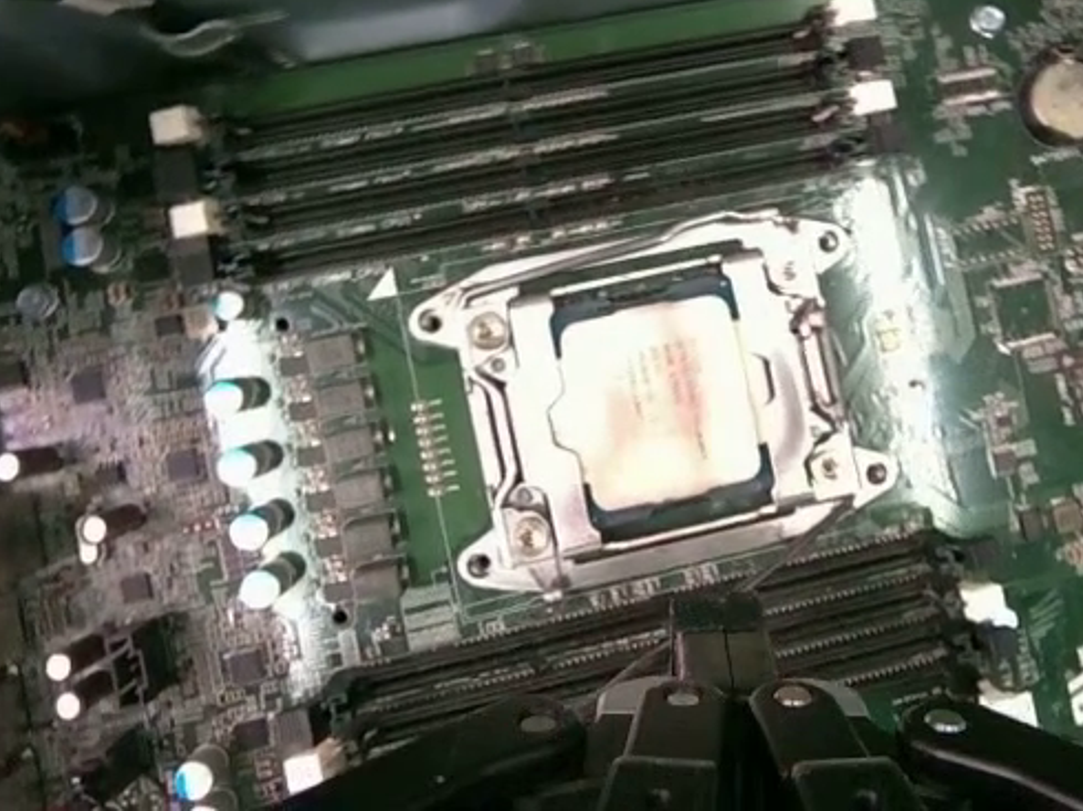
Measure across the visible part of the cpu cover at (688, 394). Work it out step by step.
Actual span ≈ 8.3 cm
Edges: (477, 440), (836, 362)
Span in pixels = sqrt((836 - 477)^2 + (440 - 362)^2) = 367 px
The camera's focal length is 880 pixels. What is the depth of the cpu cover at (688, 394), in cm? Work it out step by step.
Depth = focal length * actual span / span in pixels = 880 * 8.3 / 367 = 19.9 cm
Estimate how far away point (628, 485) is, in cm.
19.4
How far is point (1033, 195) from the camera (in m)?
0.217
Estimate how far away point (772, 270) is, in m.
0.202
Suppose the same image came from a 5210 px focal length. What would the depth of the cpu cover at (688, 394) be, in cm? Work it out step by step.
Depth = focal length * actual span / span in pixels = 5210 * 8.3 / 367 = 117.8 cm
